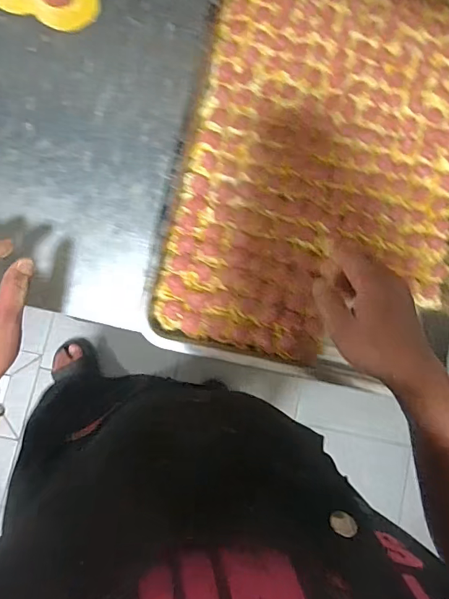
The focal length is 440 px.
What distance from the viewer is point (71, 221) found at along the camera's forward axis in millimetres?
527

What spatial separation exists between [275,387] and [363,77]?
0.943 m

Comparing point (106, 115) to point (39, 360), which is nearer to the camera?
point (106, 115)

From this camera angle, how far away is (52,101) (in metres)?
0.528

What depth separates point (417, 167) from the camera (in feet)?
1.843

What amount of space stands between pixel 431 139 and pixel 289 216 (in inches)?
8.84

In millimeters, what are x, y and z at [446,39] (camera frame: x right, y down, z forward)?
(295, -348, 574)

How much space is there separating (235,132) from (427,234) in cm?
27.7

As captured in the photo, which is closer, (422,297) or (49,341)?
(422,297)

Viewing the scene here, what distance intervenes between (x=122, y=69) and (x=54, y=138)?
12.3 cm

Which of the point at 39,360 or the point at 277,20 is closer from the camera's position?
the point at 277,20

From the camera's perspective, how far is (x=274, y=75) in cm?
54.4

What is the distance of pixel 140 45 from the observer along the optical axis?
548 millimetres

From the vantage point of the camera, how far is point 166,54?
0.553 m

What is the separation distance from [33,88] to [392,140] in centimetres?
45.7

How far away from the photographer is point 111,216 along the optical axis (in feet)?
1.762

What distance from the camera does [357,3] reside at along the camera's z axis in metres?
0.561

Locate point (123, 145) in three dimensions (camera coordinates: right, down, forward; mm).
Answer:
(-128, -195, 541)

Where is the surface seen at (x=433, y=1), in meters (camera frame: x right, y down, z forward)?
(0.281, -0.403, 0.577)

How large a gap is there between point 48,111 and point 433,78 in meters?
0.499

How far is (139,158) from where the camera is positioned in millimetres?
543
